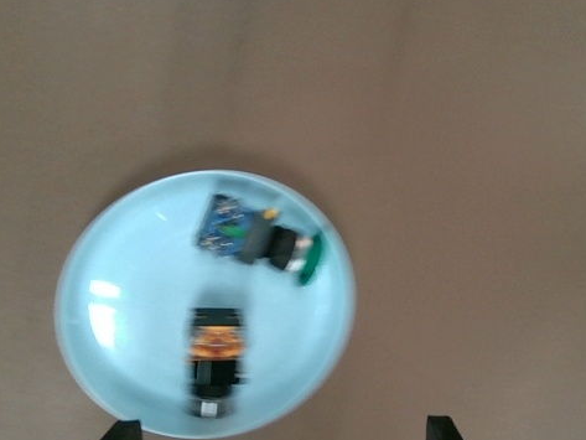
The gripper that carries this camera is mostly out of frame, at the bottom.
Operator: In the wrist camera's image, what's the vertical gap between the blue plate at (135, 278) and the gripper's pointing direction?
Robot: 0.029 metres up
Operator: What's the horizontal offset of the blue plate at (135, 278) from the tool tip in this view?
Robot: 0.106 metres to the left
Operator: Estimate how much forward motion is left before the fingertips draw even with the blue plate at (135, 278).
Robot: 0.143 metres
